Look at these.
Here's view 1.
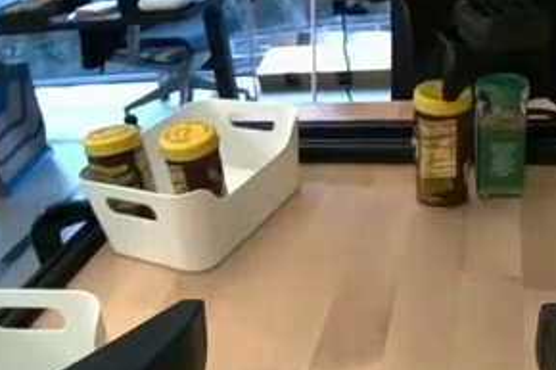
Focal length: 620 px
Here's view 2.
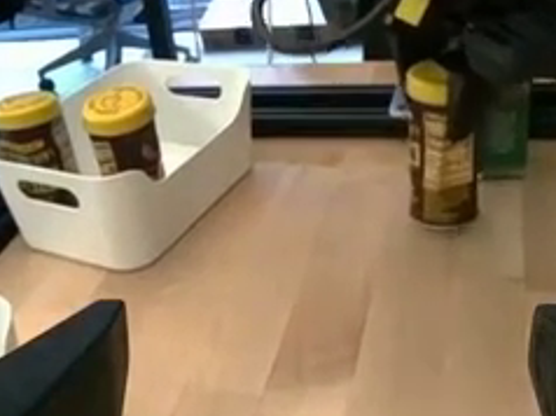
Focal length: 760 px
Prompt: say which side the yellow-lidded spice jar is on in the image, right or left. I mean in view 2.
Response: left

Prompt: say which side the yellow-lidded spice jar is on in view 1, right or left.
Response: left

